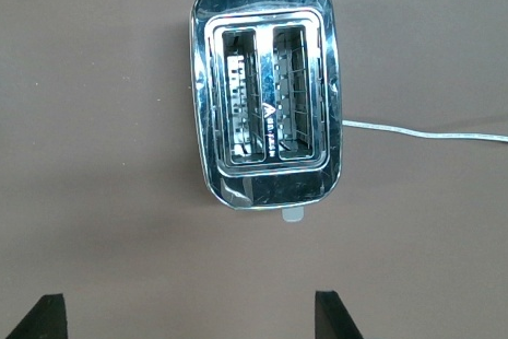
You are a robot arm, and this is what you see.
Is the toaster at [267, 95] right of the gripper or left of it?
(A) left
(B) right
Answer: (B) right
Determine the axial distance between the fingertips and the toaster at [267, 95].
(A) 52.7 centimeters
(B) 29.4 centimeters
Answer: (B) 29.4 centimeters
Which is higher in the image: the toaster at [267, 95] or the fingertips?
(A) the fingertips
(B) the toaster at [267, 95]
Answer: (B) the toaster at [267, 95]
